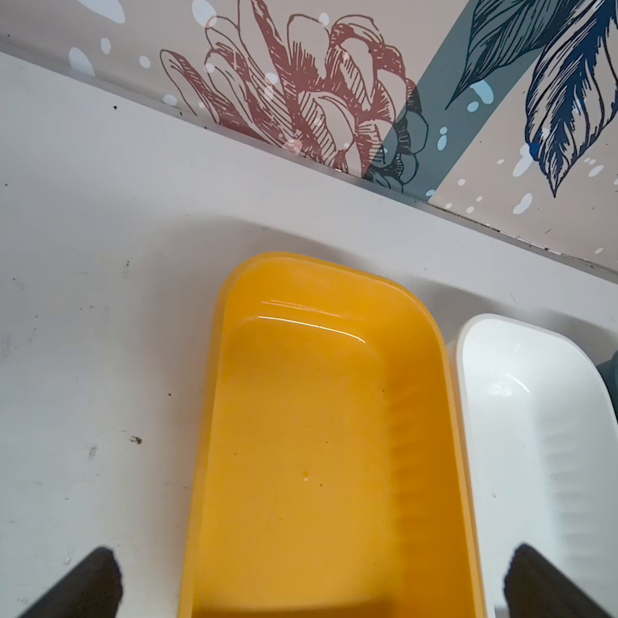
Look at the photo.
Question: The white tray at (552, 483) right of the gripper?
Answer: yes

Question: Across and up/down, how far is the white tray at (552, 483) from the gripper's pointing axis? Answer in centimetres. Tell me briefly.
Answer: You'd move 21.4 cm to the right and 18.1 cm down.

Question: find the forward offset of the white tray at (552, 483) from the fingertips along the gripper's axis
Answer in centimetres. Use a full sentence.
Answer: Along the tool axis, the white tray at (552, 483) sits beyond the tool tip by 19.8 cm.

